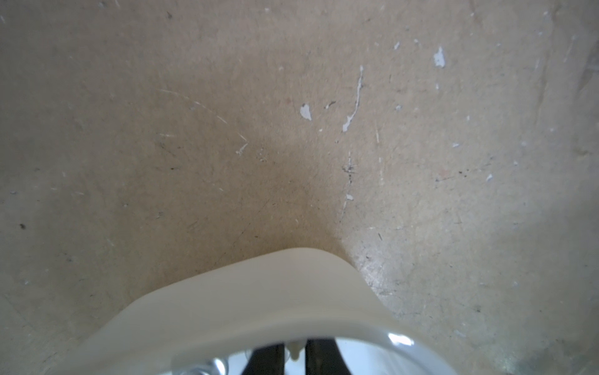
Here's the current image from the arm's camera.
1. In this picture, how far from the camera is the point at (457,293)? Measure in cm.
about 12.6 centimetres
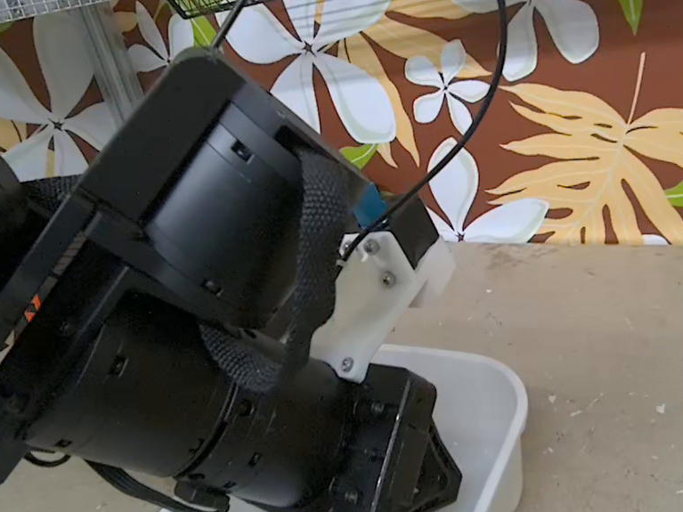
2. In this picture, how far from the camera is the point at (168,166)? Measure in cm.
about 17.9 centimetres
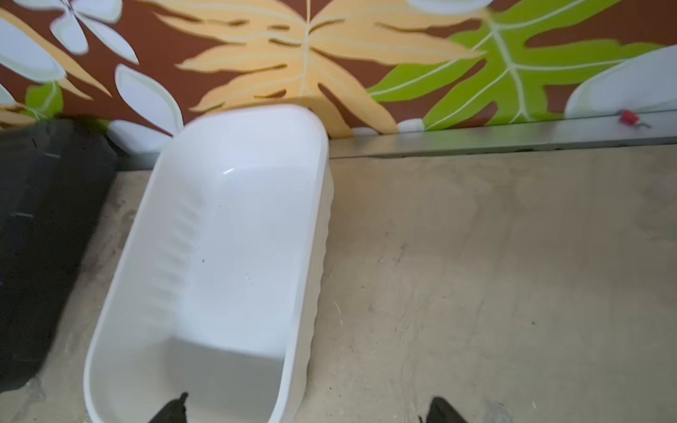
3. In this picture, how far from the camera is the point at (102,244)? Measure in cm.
about 34.4 centimetres
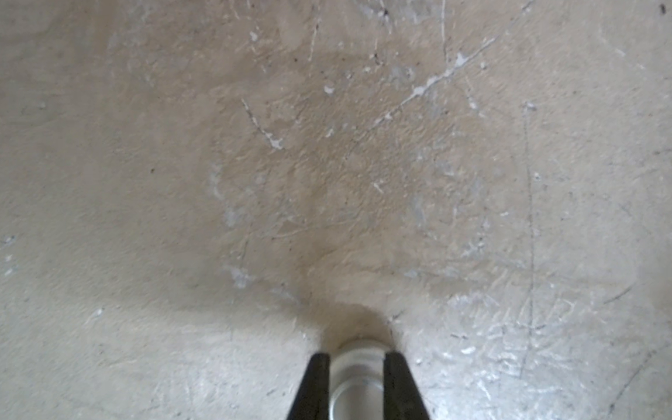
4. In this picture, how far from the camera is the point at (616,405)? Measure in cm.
about 13.4 centimetres
